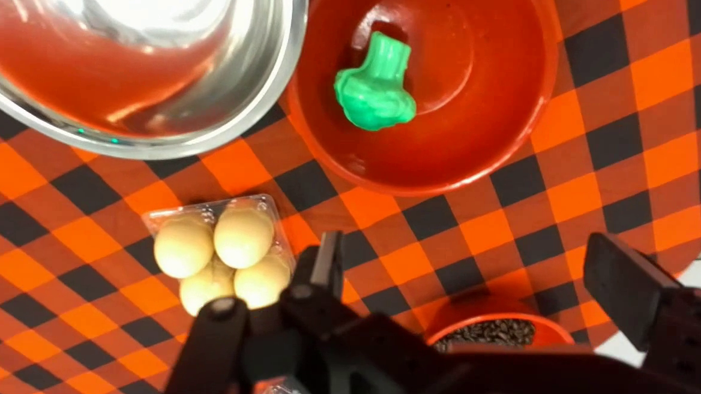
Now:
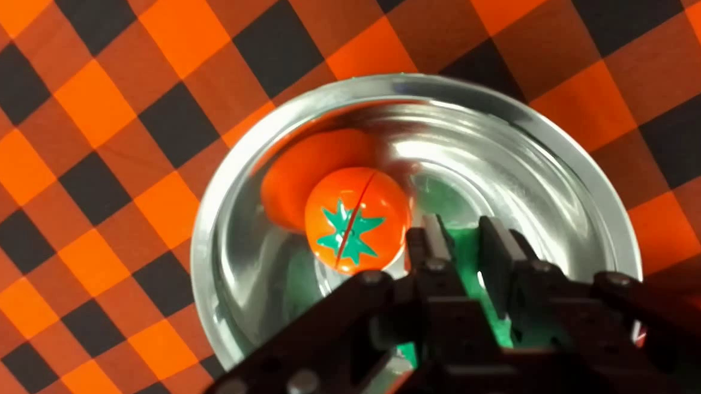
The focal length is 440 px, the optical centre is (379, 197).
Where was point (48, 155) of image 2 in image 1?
out of view
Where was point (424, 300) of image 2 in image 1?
on the gripper
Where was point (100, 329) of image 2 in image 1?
out of view
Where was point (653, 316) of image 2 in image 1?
on the gripper
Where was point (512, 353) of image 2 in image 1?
on the gripper
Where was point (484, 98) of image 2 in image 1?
out of view
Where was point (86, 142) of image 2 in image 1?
out of view
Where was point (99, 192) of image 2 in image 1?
out of view
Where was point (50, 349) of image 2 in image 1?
out of view
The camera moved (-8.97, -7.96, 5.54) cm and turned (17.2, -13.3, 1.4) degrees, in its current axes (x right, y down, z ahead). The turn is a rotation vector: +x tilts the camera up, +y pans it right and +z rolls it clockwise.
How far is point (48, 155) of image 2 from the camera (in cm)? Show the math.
In image 1: out of view, so can't triangulate
Depth ≈ 29.4 cm
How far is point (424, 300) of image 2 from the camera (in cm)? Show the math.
In image 1: it moves with the camera, so can't triangulate
Depth ≈ 11.1 cm
